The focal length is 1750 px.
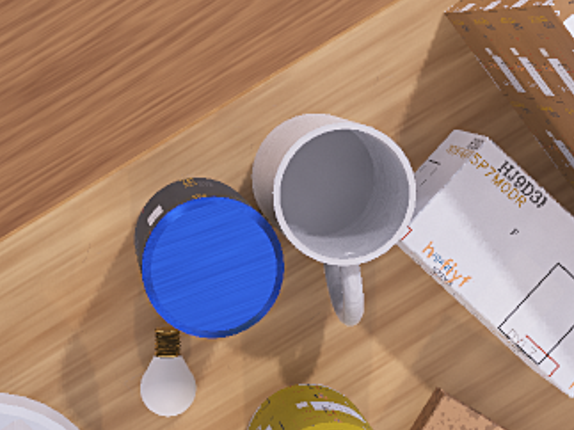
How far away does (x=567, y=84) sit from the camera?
2.593ft

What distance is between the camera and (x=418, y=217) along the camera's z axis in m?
0.859

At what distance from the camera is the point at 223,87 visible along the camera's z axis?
61.46 inches

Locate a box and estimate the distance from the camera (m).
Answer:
[521, 262], 0.867 m

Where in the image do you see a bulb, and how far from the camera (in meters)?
(167, 377), 0.905 meters

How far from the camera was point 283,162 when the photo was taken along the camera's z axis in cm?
82.3

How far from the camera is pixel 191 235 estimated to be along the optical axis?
803 millimetres

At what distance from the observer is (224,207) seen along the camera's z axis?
803mm

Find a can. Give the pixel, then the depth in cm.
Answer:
(207, 258), 80.5 cm

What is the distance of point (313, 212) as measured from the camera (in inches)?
36.53

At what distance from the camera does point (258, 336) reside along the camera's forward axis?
0.935 meters
